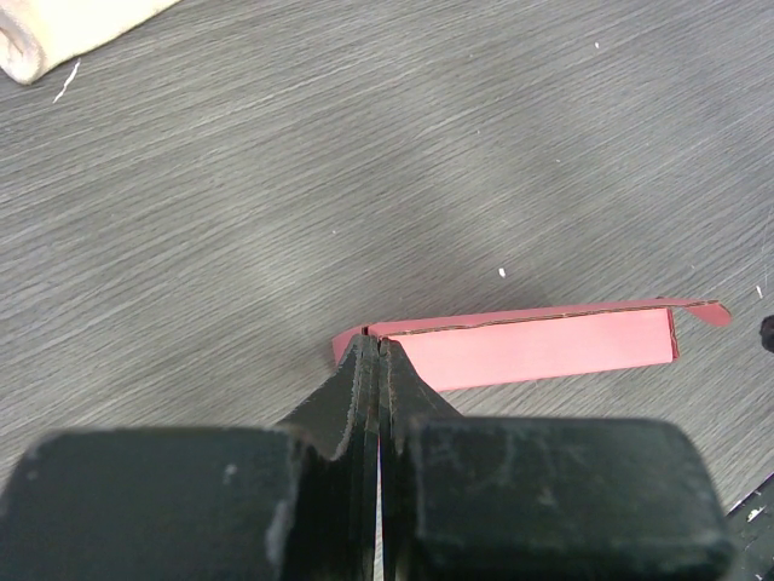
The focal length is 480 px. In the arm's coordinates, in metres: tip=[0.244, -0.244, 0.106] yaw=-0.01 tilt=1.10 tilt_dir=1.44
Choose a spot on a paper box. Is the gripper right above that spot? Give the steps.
Paper box: pixel (461, 351)
Going straight down, the gripper lands at: (337, 366)
Error right in the picture: about 0.031 m
Error up in the picture: about 0.001 m
Picture right, in the arm's axes = (cos(yaw), sin(yaw)) = (cos(-0.01), sin(-0.01)) = (1.000, -0.010)
Picture up, in the arm's axes = (-sin(yaw), cos(yaw)) = (0.010, 1.000)
Move = error right * picture right + error up * picture up = 0.031 * (1.000, -0.010) + 0.001 * (0.010, 1.000) = (0.031, 0.001) m
Goal = tip + move = (0.244, -0.244) + (0.031, 0.001) = (0.275, -0.243) m
Length of the move = sqrt(0.031^2 + 0.001^2) = 0.031 m
Lined up (within 0.02 m)? 0.031 >= 0.02, so no
